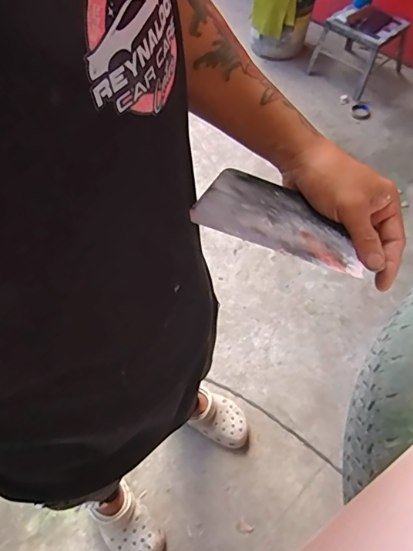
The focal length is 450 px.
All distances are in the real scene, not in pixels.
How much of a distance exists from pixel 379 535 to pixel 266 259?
3.900 ft

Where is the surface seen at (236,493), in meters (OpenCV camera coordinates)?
(0.075, 0.541, 1.131)

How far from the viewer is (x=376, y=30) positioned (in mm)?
1807

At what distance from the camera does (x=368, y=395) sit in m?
0.506

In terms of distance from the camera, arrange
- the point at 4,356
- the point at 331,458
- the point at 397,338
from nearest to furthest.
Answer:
the point at 4,356 → the point at 397,338 → the point at 331,458

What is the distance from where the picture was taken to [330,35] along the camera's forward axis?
2.063m

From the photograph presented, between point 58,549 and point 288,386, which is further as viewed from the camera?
point 288,386

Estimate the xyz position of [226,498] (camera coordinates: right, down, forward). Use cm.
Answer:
(4.8, 55.1, 112.2)

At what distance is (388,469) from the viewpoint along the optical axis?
38.8cm

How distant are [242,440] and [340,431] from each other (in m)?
0.270

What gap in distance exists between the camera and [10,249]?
1.050 ft

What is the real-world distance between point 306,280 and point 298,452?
0.538 metres

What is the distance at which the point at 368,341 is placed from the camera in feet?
4.393

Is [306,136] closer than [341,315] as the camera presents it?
Yes

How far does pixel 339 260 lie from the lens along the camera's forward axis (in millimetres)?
359

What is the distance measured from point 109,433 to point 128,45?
0.282 m

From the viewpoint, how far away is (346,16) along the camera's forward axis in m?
1.789

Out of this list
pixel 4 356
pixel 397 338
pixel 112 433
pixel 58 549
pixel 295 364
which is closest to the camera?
pixel 4 356

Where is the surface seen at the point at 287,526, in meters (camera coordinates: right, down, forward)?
(0.190, 0.588, 1.071)

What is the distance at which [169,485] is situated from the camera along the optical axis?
3.770ft

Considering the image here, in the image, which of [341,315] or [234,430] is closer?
[234,430]

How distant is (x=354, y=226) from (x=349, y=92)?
177.8cm

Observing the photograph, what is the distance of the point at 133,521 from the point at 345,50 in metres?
2.054
